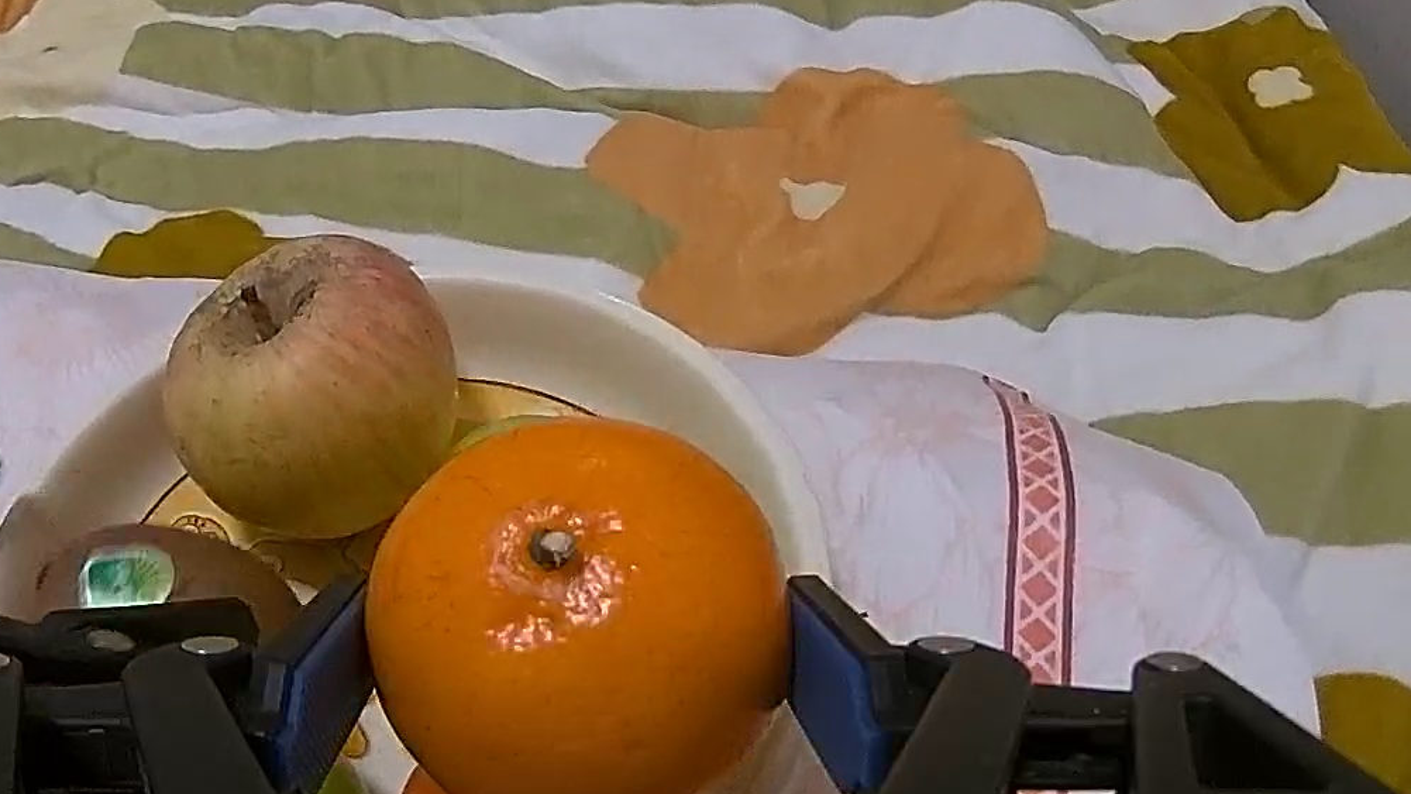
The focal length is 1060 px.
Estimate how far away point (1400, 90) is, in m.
0.827
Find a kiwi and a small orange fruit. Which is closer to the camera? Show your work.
Kiwi: at (213, 570), depth: about 21.5 cm
Small orange fruit: at (572, 601), depth: about 11.4 cm
Depths: 11.4 < 21.5
Closer to the camera: small orange fruit
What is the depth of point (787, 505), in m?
0.221
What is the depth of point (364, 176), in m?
0.668
